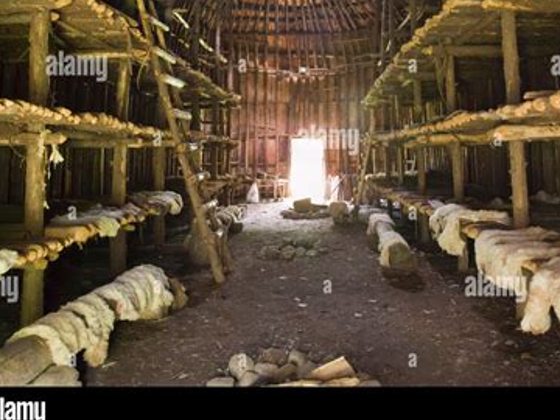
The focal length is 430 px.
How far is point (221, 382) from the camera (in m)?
4.64
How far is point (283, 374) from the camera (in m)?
4.80
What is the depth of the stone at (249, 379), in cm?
462.5
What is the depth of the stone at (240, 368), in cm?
493.8
